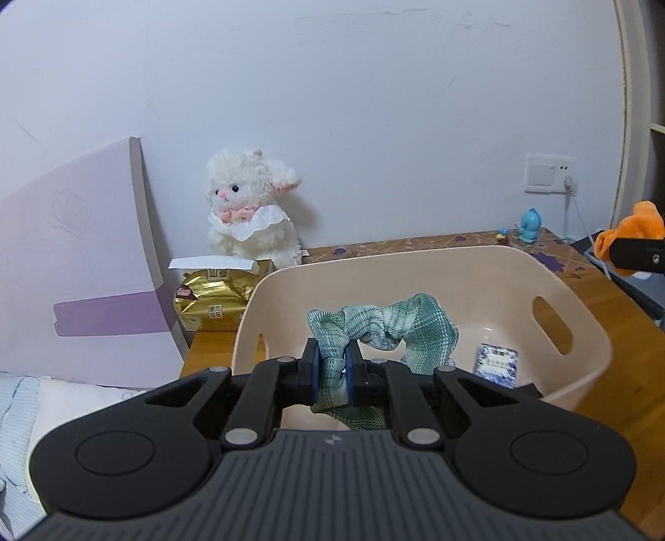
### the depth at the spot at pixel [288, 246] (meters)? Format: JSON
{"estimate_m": 0.494}

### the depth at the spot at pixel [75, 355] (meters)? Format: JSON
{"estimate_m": 0.555}

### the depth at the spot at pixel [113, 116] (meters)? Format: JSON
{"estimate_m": 0.428}

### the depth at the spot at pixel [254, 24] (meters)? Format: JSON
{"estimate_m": 0.388}

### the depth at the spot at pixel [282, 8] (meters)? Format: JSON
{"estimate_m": 0.377}

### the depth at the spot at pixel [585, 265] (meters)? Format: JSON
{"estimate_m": 0.456}

